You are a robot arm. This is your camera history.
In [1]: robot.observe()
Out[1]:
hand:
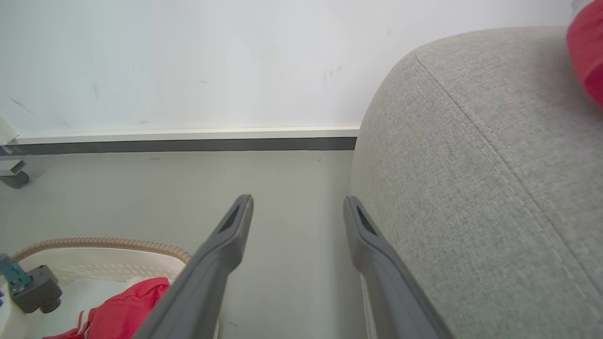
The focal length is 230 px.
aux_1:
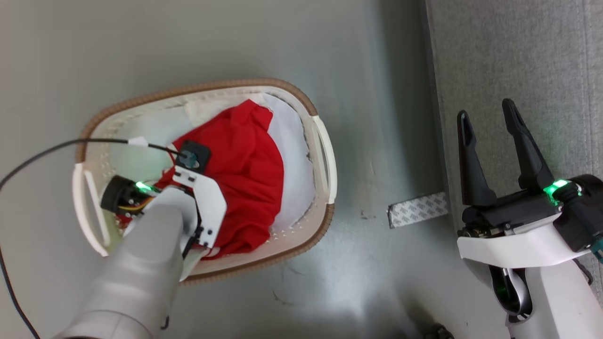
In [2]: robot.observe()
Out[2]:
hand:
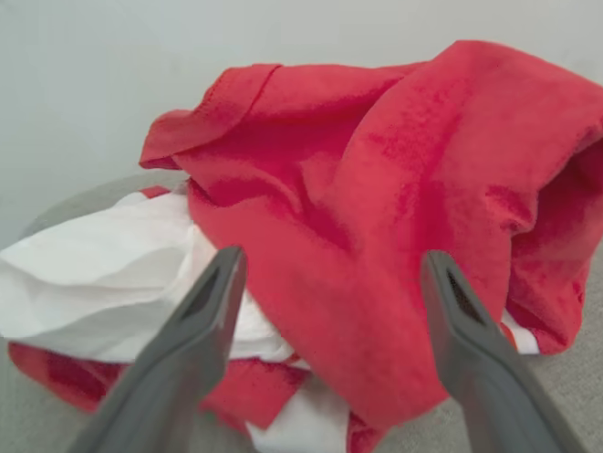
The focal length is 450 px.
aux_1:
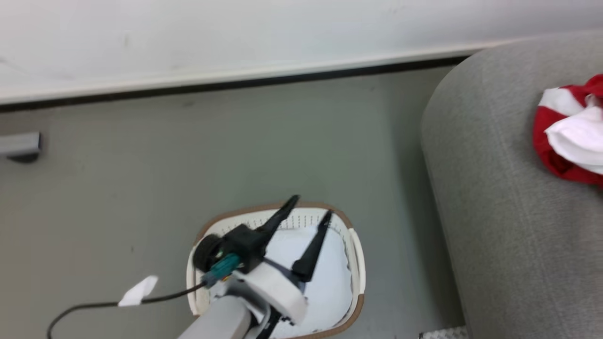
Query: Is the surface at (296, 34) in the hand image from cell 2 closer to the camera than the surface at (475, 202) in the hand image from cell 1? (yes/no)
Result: no
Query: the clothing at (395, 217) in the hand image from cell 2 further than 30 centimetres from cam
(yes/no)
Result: no
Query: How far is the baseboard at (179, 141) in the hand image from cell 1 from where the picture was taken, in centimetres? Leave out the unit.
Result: 63.4
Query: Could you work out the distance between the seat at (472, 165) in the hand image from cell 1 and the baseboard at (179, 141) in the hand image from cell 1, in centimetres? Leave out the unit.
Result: 67.7
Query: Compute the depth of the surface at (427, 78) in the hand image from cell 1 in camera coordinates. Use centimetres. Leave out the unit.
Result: 18.8
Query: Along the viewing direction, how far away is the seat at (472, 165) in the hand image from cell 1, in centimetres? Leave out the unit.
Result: 12.4
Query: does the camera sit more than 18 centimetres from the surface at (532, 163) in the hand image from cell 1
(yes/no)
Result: no
